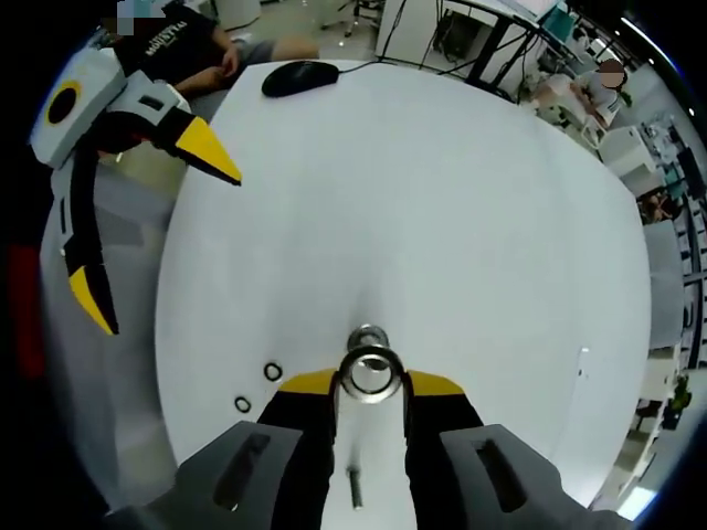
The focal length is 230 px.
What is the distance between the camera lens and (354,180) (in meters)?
0.234

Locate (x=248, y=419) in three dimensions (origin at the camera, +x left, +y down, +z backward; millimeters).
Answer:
(116, 153, -184)

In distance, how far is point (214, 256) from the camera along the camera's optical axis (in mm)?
209

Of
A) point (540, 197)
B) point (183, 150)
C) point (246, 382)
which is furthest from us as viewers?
point (540, 197)

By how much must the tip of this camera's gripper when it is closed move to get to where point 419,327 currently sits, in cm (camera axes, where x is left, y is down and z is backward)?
(-5.1, -0.7, -8.9)

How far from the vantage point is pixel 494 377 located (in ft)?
0.695

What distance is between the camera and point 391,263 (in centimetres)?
22.2

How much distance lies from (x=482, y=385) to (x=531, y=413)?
0.117m

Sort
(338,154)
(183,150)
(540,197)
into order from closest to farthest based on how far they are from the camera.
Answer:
(183,150) → (338,154) → (540,197)

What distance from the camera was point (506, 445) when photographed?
42mm

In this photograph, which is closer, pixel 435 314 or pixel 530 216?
pixel 435 314

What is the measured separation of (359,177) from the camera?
235 mm

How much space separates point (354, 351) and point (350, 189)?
167mm

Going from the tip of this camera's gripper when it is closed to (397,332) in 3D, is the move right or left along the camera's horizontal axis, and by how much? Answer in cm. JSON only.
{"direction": "right", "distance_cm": 2.9}

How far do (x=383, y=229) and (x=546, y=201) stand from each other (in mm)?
263

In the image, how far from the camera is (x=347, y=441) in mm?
189

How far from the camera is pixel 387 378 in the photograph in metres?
0.204

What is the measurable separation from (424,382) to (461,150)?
0.917 ft

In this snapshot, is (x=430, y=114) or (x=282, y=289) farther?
(x=430, y=114)

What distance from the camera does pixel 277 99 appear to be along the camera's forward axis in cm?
24.9

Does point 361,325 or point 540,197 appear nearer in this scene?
point 361,325

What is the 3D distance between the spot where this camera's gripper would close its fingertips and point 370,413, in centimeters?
10.5

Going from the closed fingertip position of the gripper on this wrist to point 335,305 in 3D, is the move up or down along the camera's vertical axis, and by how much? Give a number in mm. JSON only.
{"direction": "up", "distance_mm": 30}

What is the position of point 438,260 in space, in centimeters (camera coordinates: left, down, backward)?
(-7.7, -1.0, -22.7)

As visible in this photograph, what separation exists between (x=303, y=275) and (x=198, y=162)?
0.451ft

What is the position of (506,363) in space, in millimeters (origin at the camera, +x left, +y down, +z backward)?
(-165, 107, -215)
